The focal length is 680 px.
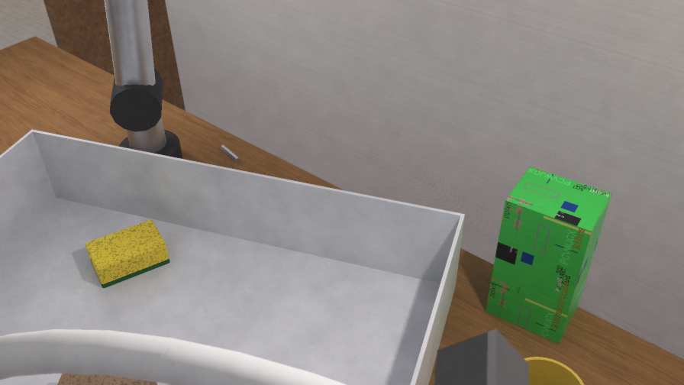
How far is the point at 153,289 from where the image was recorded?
863 millimetres

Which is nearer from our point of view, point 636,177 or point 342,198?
point 342,198

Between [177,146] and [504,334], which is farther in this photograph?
[177,146]

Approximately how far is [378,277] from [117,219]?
0.385 m

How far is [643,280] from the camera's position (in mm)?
1179

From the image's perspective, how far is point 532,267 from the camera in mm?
748

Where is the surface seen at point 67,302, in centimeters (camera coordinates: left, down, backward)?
(34.1, 13.6, -84.8)

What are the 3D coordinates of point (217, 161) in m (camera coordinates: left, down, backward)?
(0.197, -0.049, -1.079)

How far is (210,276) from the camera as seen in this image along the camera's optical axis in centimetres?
87.8

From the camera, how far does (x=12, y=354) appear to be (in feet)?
0.694

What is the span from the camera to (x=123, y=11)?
896mm

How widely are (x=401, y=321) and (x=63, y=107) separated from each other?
75.6 cm

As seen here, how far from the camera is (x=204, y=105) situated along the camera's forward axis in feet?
5.909

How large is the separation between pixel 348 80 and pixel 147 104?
52.9cm

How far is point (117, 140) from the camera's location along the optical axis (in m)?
1.130

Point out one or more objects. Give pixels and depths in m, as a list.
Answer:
- sponge (127,253): 0.864 m
- box (545,251): 0.726 m

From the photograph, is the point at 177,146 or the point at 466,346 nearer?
the point at 466,346

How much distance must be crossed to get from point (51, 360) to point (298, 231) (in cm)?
68.2
